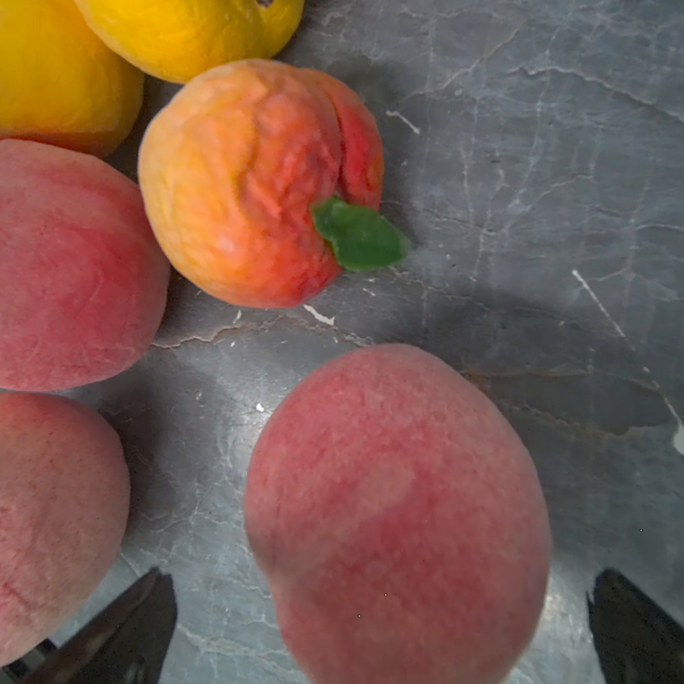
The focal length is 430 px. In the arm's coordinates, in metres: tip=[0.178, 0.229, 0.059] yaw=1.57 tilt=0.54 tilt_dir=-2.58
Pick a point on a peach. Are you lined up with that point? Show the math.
Peach: pixel (399, 532)
Spot straight below the gripper: (386, 541)
Gap right in the picture: about 0.006 m
Gap up in the picture: about 0.010 m
Picture right, in the arm's axes = (cos(yaw), sin(yaw)) = (cos(1.57), sin(1.57)) = (0.001, 1.000)
Picture up, in the arm's axes = (-sin(yaw), cos(yaw)) = (-1.000, 0.001)
Move = gap right * picture right + gap up * picture up = 0.006 * (0.001, 1.000) + 0.010 * (-1.000, 0.001) = (-0.010, 0.006) m
Goal = tip + move = (0.178, 0.229) + (-0.010, 0.006) = (0.168, 0.235) m
Length of the move = sqrt((-0.010)^2 + 0.006^2) = 0.012 m
Lined up (within 0.02 m)? 0.012 < 0.02, so yes
